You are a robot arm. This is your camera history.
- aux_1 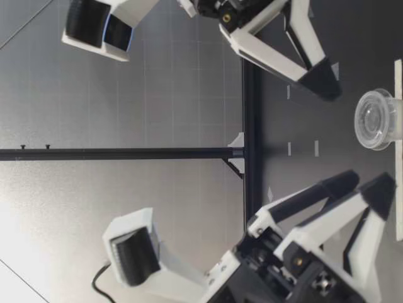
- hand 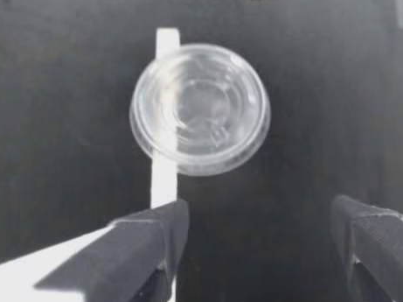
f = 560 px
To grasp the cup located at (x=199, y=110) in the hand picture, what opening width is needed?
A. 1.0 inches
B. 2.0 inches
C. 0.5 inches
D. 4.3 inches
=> B.
